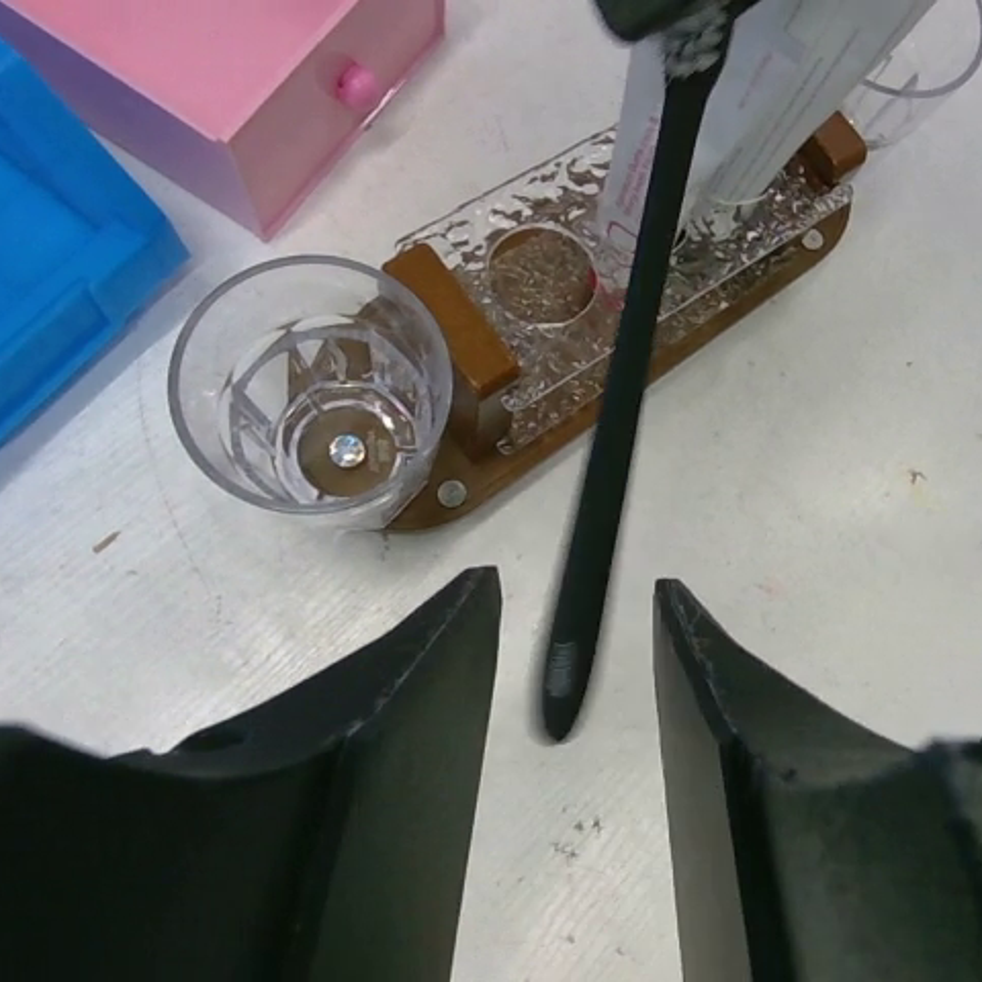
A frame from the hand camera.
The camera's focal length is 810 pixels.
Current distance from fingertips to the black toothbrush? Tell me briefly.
roughly 9.2 centimeters
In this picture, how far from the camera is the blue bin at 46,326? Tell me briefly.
It's roughly 29.6 centimeters from the lens.
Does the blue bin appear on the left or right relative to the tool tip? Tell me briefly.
Left, no doubt.
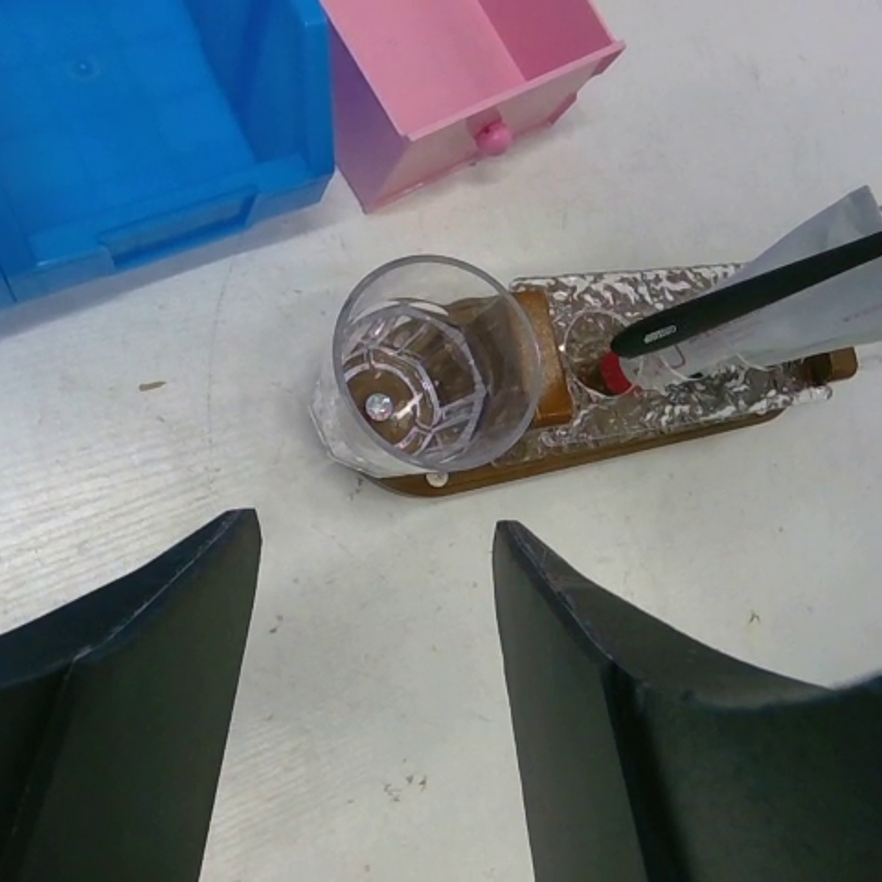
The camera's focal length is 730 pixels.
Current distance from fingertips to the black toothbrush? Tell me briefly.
roughly 17.4 centimeters
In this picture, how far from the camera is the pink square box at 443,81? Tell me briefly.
It's roughly 42.6 centimeters from the lens.
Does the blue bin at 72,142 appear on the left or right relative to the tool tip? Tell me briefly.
Left, no doubt.
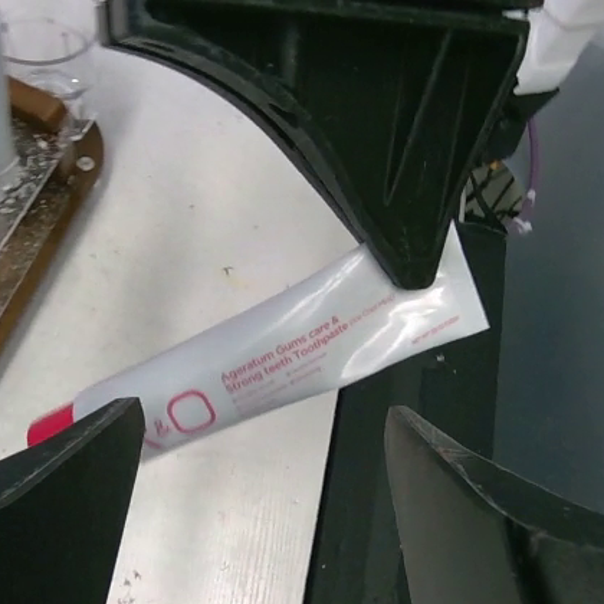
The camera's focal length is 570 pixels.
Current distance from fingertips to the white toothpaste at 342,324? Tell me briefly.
roughly 5.2 centimeters
